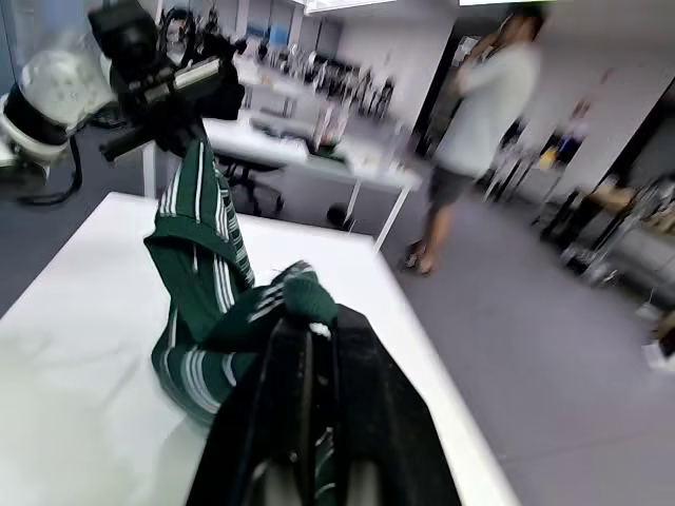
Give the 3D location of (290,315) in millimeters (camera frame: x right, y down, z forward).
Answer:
(-11, 10, 81)

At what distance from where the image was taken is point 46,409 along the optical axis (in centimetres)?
35.2

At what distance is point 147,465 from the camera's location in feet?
1.089

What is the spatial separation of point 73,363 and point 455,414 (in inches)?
21.25

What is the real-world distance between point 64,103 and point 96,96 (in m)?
0.030

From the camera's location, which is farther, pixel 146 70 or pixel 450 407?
pixel 450 407

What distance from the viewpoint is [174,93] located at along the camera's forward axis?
25.7 centimetres

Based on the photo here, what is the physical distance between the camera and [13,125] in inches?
11.62

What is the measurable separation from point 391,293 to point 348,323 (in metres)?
0.668

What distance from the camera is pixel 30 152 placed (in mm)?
313

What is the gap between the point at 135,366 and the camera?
416 mm

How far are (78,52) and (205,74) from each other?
12.2 cm

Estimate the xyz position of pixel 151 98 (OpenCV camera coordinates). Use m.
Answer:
(-0.143, -0.139, 0.251)

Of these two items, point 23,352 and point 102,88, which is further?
point 23,352

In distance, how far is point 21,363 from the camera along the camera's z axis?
1.260 ft

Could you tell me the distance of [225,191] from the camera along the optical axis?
216mm

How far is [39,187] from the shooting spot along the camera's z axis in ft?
1.167

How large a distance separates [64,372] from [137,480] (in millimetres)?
172

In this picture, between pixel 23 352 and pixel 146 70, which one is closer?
pixel 146 70

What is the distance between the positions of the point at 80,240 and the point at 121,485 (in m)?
0.458

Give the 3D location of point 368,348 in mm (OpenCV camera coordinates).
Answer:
(8, 16, 71)

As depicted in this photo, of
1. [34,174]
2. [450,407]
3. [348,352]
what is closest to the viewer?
[348,352]

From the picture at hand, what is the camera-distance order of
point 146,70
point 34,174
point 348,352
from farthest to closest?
point 34,174
point 146,70
point 348,352
